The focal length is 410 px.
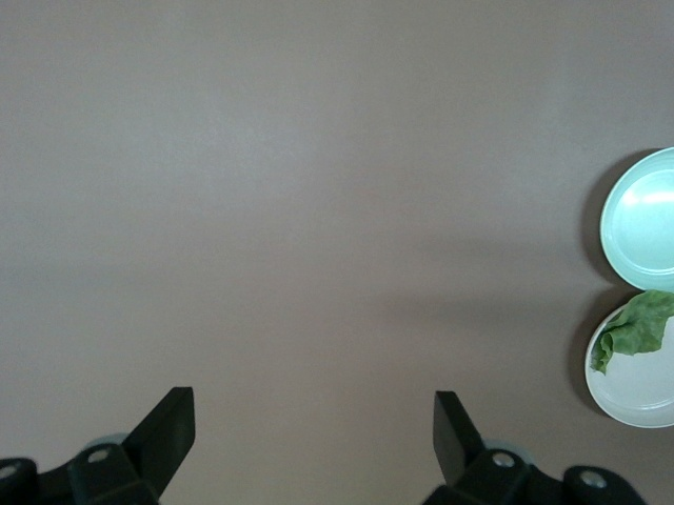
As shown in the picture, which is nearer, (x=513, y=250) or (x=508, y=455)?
(x=508, y=455)

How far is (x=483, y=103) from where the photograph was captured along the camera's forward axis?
21.42 inches

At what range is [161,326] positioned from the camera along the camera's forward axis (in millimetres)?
610

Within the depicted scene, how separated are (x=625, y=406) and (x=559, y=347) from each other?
131 mm

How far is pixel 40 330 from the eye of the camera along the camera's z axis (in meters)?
0.618

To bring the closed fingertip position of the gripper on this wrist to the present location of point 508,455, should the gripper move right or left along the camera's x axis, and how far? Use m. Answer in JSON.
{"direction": "right", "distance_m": 0.054}

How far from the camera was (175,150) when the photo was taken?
1.866ft

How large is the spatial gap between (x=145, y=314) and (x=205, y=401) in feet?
0.531

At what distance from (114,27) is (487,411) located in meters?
0.760

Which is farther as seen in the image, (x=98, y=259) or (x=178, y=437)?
(x=98, y=259)

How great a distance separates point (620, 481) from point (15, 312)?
0.765m

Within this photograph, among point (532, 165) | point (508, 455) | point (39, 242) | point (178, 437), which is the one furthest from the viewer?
point (39, 242)

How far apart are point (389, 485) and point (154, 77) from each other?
695mm

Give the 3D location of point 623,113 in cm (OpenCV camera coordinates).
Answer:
(37.8, -19.2, 53.9)

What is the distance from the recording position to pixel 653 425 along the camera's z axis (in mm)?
589

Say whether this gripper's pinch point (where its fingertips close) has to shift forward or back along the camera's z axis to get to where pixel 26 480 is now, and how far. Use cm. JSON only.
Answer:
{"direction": "back", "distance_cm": 6.8}

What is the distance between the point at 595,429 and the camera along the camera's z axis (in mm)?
610

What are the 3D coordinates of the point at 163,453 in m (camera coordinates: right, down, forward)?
(-0.055, 0.061, 0.126)

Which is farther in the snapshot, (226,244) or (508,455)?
(226,244)

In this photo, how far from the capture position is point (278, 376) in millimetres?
615

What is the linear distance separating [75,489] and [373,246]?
1.648ft

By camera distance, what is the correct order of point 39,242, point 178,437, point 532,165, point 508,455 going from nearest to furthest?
point 508,455, point 178,437, point 532,165, point 39,242

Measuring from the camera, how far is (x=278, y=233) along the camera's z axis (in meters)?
0.582

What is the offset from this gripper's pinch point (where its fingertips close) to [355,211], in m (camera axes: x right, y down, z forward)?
(0.031, -0.125, 0.409)

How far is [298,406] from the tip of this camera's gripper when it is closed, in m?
0.490

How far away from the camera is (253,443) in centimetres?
63.4

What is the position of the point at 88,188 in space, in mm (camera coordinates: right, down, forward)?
(-361, -98, 581)
